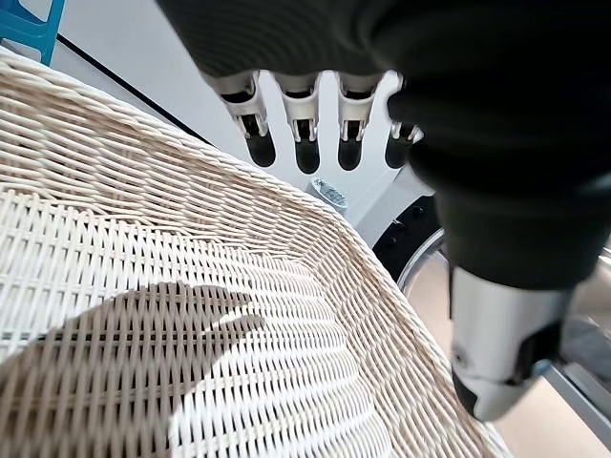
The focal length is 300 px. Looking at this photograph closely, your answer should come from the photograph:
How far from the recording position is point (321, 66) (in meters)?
0.074

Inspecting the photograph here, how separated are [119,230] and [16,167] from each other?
0.065 meters

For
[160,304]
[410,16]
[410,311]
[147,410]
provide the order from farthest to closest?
[410,311] → [160,304] → [147,410] → [410,16]

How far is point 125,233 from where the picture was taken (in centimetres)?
21.8

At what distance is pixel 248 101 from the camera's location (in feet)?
0.405

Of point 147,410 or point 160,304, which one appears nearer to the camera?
point 147,410

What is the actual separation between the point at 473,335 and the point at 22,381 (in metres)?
0.166

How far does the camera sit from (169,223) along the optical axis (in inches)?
9.57

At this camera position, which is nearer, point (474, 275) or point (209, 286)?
point (474, 275)

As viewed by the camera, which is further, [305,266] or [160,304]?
[305,266]

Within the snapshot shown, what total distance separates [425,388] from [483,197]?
24.4 centimetres

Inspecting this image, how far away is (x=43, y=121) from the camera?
0.170m

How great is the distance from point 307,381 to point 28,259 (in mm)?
192

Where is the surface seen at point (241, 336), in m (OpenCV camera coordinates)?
(-0.053, 0.067, 0.221)

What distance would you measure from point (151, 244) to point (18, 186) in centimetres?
8.1

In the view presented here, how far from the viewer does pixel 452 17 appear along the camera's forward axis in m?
0.044

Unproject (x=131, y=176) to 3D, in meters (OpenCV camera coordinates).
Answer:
(-0.127, -0.049, 0.210)

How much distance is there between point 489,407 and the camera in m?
0.081

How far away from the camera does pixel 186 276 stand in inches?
8.91

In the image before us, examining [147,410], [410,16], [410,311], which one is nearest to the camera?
[410,16]

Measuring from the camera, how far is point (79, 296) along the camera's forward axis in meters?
0.165

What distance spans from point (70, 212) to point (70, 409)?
0.132 metres

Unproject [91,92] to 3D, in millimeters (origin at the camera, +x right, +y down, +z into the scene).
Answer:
(-129, -90, 174)
